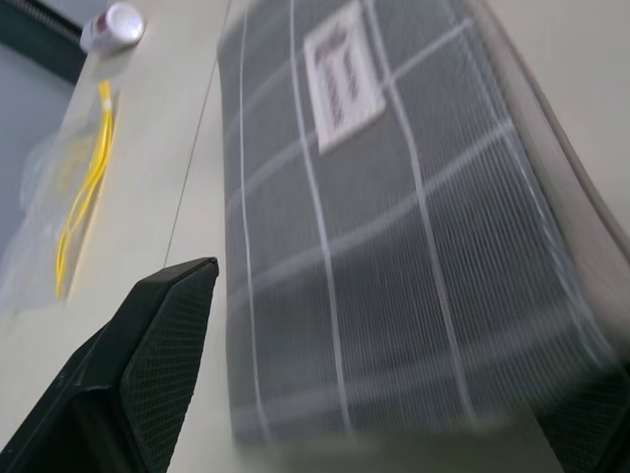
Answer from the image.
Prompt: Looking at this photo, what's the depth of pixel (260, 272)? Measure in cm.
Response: 13.6 centimetres.

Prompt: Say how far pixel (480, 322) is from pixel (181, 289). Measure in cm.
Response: 5.8 centimetres.

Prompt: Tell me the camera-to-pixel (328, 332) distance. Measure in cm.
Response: 10.7 centimetres.

